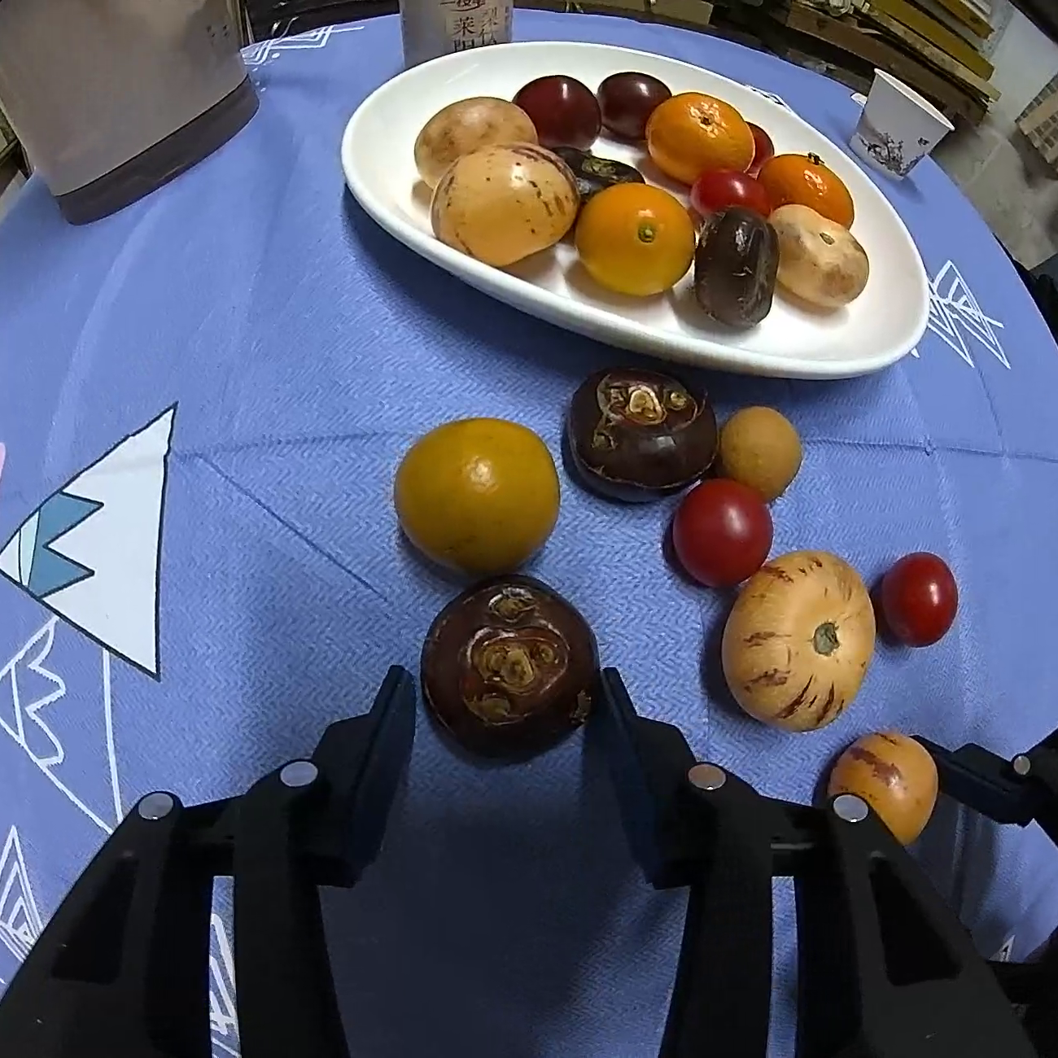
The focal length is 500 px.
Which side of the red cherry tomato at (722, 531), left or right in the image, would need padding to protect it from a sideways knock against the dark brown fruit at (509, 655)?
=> Left.
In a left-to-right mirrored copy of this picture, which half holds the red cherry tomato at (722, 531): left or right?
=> Left.
